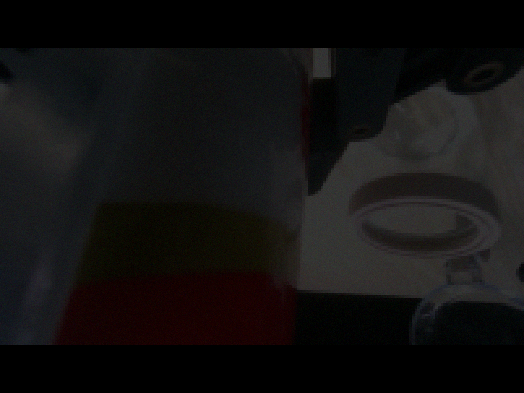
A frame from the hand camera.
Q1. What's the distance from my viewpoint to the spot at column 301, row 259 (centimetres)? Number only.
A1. 56.3

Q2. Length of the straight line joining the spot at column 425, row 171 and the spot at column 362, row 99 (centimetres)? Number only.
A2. 10.8

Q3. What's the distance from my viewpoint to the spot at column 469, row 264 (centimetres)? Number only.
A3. 17.5

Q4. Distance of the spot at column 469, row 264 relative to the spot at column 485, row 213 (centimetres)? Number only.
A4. 6.0

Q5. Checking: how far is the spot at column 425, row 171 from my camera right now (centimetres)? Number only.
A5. 14.5

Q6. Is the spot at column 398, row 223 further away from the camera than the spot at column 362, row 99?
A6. Yes.

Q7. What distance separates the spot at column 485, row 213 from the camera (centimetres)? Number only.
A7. 13.4

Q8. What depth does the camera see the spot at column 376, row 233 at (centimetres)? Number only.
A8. 19.0

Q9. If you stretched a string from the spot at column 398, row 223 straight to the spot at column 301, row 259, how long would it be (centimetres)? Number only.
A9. 39.0

